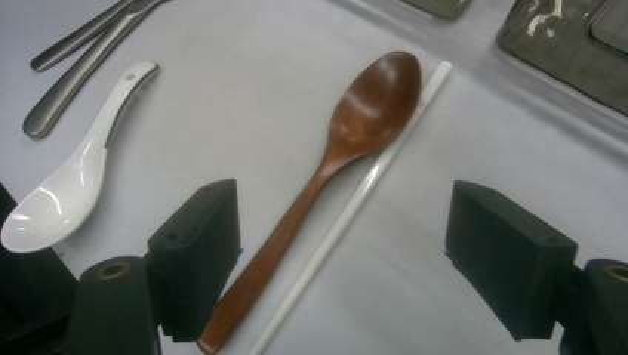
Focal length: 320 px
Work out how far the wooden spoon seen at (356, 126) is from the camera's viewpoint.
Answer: Roughly 6.7 inches
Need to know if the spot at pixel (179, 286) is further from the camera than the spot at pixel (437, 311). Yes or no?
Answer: No
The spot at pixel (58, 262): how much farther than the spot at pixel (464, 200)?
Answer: Roughly 3.7 inches
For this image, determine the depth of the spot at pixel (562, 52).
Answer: Roughly 6.4 inches
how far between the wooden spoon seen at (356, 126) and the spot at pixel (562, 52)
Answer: Roughly 4.3 inches
